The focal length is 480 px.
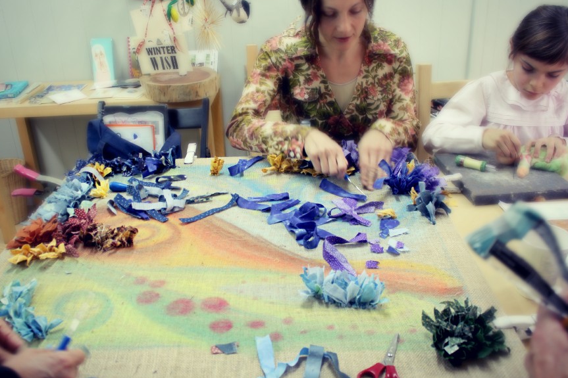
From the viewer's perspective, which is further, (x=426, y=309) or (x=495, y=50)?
(x=495, y=50)

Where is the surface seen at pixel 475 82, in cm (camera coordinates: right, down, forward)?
(62, -35, 158)

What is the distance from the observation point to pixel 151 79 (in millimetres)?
2123

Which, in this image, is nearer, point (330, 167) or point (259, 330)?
point (259, 330)

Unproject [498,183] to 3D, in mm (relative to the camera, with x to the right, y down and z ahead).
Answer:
(529, -15, 1193)

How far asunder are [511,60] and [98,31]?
1961mm

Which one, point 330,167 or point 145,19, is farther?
point 145,19

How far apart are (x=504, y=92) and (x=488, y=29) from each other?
1.08 meters

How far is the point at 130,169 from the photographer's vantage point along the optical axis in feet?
4.48

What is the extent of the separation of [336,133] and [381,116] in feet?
0.52

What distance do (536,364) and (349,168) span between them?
2.69 feet

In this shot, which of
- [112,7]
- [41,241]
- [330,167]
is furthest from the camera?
[112,7]

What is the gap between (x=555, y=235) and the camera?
21.0 inches

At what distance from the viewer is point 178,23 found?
202 centimetres

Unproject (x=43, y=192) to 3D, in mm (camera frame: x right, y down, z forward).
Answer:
(-673, 9, 1309)

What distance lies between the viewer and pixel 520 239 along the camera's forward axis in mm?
557

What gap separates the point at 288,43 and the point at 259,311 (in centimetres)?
98

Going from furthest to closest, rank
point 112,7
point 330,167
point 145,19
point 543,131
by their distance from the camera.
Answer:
point 112,7
point 145,19
point 543,131
point 330,167

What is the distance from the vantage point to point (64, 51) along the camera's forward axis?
248cm

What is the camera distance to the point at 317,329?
755mm

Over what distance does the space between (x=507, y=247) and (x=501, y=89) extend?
44.8 inches

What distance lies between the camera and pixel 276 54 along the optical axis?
1517mm

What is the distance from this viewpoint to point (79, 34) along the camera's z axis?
8.02 feet
